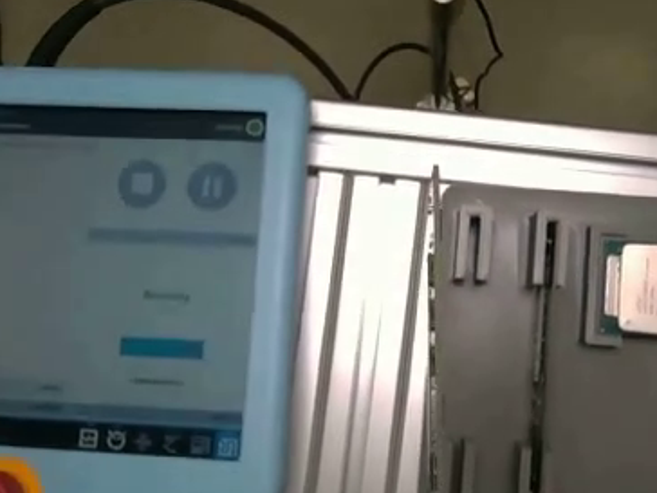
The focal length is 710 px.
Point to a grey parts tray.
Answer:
(621,436)

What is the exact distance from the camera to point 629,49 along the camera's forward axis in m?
1.186

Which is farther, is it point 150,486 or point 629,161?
point 629,161

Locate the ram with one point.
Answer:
[432,347]

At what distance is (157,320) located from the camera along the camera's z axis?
340 millimetres

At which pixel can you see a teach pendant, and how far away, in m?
(27, 309), 0.348 m

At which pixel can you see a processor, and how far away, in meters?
[656, 291], 0.326 meters

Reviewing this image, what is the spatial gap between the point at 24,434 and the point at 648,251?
0.305 meters

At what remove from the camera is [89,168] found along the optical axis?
1.165 ft

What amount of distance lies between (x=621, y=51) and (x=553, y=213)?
0.991m

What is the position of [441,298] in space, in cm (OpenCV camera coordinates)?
(5.7, 2.6, 35.2)

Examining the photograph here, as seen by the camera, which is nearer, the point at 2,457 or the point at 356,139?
the point at 2,457

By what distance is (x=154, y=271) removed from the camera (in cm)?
34.4

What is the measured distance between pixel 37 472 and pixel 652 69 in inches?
45.83

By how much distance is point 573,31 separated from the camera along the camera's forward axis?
1.202 meters

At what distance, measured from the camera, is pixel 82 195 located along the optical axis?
13.93 inches

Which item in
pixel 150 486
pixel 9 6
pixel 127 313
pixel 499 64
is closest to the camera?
pixel 150 486

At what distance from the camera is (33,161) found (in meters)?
0.359

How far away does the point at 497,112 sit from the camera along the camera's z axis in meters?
1.194

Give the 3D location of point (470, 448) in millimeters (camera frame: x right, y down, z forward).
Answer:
(68, 96, 332)

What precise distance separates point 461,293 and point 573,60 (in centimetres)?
97.7
